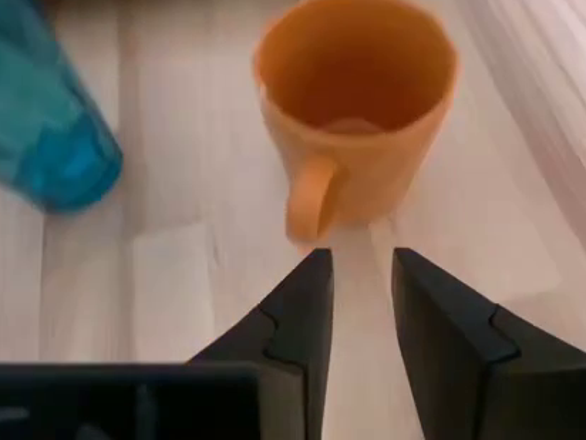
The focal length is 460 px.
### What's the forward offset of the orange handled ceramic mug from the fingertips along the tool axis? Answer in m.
0.150

